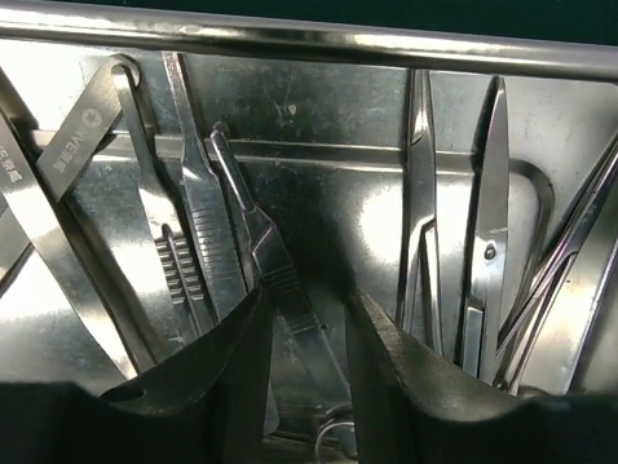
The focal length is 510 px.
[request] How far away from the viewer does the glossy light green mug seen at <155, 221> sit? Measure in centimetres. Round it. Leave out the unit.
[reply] No glossy light green mug in this image
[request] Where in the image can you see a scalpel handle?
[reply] <255, 230>
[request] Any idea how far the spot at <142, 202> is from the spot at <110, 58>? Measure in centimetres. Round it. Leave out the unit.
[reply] 4
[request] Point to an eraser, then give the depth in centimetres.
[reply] No eraser in view
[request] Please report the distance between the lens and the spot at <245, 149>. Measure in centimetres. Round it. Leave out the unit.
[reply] 14
